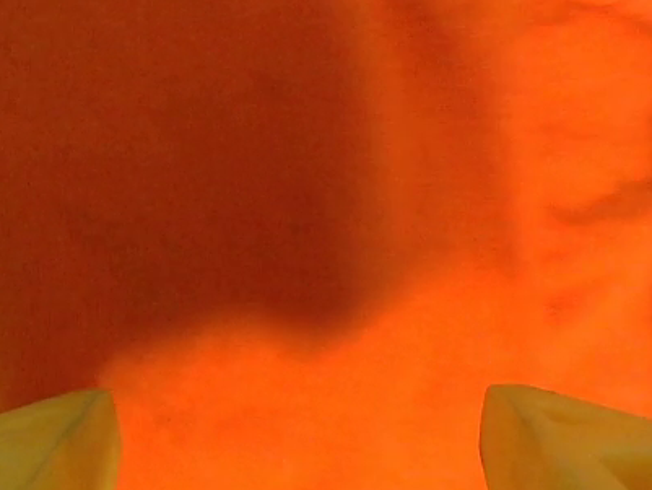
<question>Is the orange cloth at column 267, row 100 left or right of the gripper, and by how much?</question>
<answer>I'd say 0.5 cm left.</answer>
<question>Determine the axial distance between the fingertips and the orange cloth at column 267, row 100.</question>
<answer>That'd be 3.2 cm.</answer>
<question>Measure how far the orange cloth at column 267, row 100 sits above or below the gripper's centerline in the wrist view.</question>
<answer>Around 3.8 cm up, I think.</answer>
